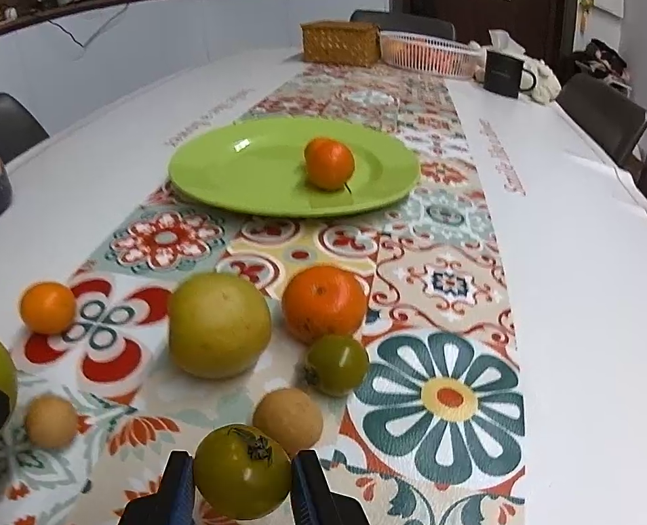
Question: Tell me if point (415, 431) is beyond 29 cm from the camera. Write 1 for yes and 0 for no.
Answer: 0

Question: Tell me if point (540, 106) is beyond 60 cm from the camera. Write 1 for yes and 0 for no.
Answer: 1

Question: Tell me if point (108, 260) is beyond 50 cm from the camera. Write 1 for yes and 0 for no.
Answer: 0

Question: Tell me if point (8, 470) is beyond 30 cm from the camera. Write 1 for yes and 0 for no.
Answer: 0

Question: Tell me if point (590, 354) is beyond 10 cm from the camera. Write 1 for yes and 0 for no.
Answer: 1

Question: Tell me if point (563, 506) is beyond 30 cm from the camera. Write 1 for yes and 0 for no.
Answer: 0

